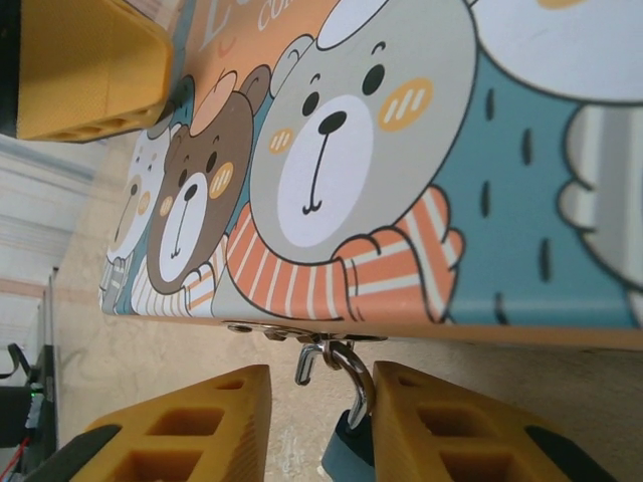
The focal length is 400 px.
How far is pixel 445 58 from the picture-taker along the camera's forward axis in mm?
45

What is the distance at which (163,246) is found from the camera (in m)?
0.10

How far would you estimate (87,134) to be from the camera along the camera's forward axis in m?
0.13

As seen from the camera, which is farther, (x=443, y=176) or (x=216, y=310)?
(x=216, y=310)

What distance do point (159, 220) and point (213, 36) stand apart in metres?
0.06

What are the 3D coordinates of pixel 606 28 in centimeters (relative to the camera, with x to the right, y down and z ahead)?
(2.4, -1.8, 3.3)

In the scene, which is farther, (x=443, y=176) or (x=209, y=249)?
(x=209, y=249)

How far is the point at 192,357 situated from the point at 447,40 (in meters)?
0.22

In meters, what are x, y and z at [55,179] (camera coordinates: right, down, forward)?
(-0.437, -0.099, 0.652)

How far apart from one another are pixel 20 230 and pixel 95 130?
2.203ft

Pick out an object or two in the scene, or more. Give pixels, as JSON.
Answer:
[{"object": "small metal hasp", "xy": [264, 328]}]

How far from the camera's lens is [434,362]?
11.6cm

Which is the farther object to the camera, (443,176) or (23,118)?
(23,118)

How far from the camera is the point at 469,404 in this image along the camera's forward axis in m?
0.07

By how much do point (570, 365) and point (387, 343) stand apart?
0.175ft

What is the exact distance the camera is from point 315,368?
0.15 metres

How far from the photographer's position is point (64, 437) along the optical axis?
0.37m

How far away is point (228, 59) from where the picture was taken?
10.0 cm
